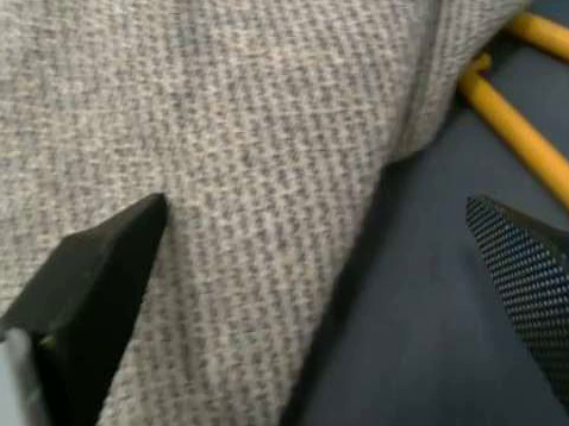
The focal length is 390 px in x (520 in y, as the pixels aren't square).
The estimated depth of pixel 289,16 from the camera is 14.3 centimetres.
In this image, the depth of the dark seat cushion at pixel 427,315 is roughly 14.2 centimetres.
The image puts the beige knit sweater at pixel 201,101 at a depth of 13.6 centimetres.
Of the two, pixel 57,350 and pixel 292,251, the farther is pixel 292,251.
